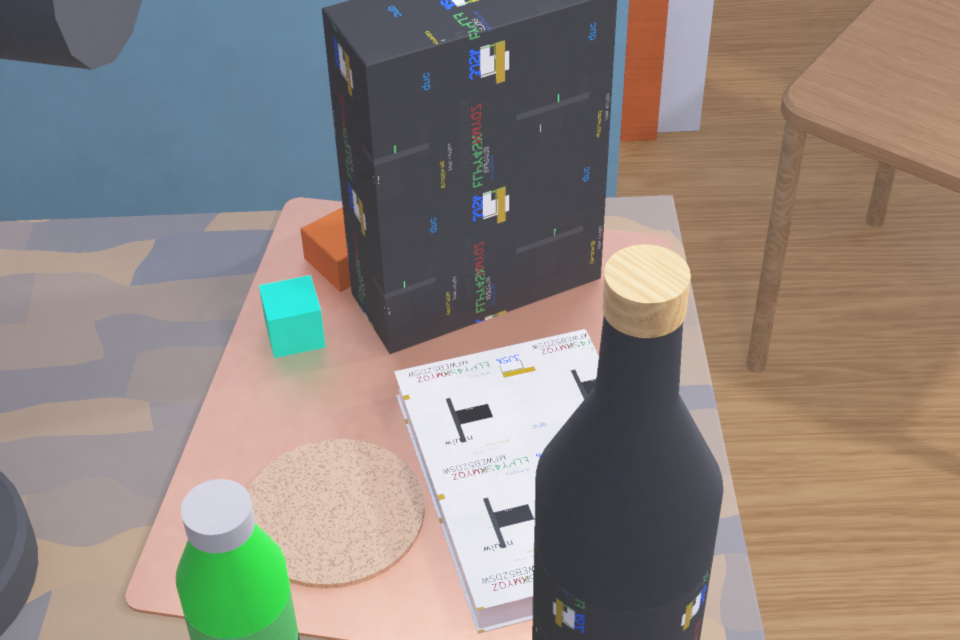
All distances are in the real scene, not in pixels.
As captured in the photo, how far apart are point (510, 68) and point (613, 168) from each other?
625 millimetres

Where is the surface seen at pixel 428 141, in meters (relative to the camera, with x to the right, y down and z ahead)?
(-0.028, -0.098, 0.811)

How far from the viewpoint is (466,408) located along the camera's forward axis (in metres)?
0.848

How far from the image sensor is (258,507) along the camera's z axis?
822 millimetres

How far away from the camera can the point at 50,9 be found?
628 mm

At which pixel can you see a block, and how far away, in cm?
(292, 316), 88.9 cm

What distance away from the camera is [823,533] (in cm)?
188.4

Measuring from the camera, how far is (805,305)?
217.8 centimetres

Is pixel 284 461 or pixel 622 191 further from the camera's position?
pixel 622 191

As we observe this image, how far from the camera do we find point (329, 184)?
55.82 inches

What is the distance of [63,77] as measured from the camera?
1.319 m

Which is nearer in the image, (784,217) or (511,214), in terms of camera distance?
(511,214)

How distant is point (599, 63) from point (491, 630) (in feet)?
1.041

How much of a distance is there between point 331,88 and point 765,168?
5.474 ft

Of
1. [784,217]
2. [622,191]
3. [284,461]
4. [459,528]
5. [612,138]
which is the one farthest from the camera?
[622,191]

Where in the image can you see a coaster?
(338,511)

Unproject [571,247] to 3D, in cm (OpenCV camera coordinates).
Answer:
(5.7, -4.5, 92.1)

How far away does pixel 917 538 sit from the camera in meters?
1.877

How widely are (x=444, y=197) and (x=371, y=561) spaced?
0.684ft
